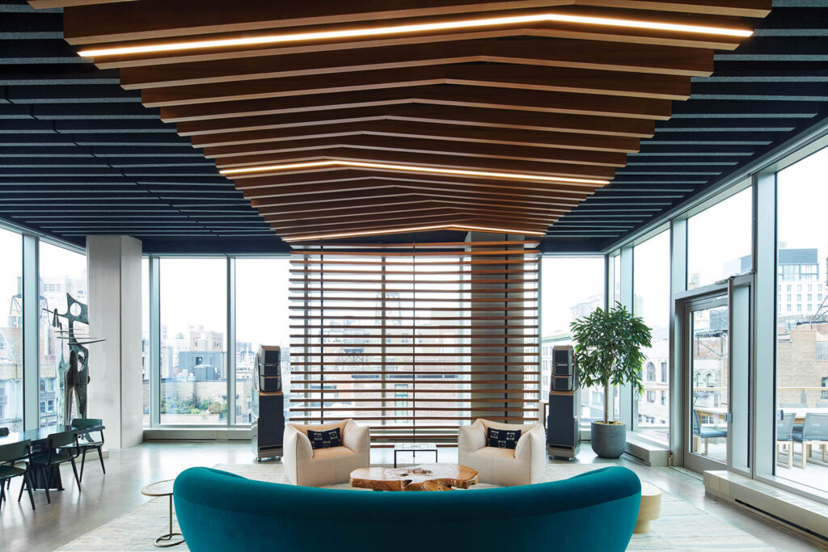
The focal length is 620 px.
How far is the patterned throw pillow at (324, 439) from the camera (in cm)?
723.8
